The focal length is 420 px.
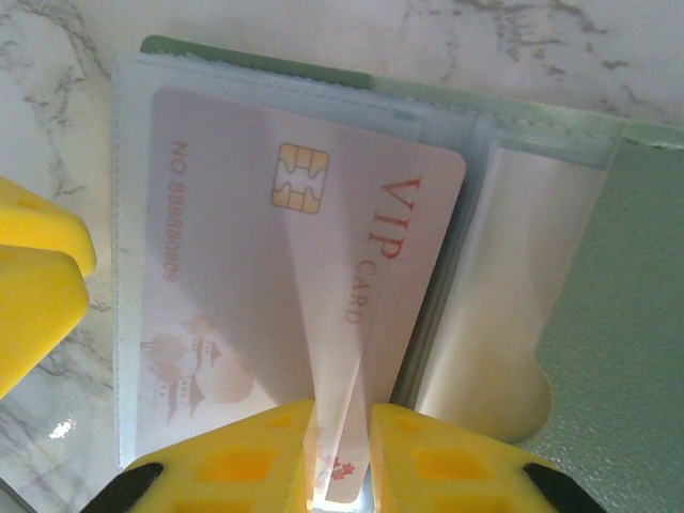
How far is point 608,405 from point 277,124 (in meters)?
0.075

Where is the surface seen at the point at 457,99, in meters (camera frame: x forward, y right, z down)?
(0.077, 0.021, -0.029)

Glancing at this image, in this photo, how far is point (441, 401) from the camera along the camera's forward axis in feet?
0.267

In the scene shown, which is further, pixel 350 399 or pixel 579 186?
pixel 350 399

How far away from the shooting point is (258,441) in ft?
0.233

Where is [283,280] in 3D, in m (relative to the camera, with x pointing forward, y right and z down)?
(0.081, -0.011, 0.004)

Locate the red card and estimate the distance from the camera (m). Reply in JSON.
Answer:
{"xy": [267, 267], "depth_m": 0.081}

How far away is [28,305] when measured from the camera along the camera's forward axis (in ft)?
0.262

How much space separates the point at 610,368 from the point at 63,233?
0.122m

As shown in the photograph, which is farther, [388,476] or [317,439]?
[317,439]

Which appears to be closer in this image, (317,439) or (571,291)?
(571,291)

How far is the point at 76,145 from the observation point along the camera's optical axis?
0.129 m

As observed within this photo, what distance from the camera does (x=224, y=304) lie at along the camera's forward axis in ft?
0.282

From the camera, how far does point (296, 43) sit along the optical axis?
8.9 cm

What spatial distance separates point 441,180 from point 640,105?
0.033 m

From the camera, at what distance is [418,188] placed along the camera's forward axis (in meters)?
0.070

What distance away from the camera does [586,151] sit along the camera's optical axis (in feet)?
0.213

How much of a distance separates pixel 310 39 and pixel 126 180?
48 mm
